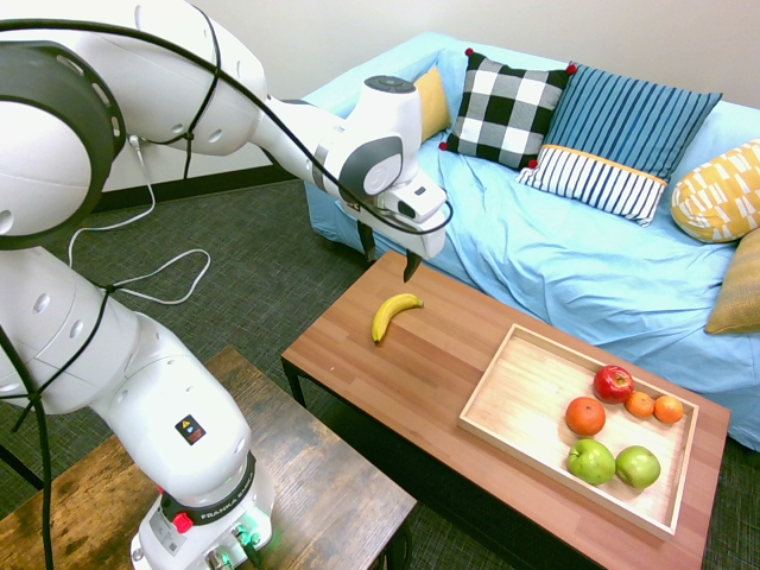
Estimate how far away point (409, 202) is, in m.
0.705
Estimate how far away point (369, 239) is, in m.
0.864
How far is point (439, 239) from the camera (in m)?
0.752
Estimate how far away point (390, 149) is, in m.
0.613
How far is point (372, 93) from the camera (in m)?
0.616
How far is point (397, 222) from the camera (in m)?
0.771
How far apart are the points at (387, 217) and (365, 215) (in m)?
0.054
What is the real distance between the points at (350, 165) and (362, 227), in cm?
26.9
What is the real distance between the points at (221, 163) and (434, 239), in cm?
39.5
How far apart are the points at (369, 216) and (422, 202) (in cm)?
12.7
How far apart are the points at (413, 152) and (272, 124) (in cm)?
28.9
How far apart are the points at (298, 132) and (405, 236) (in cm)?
24.2
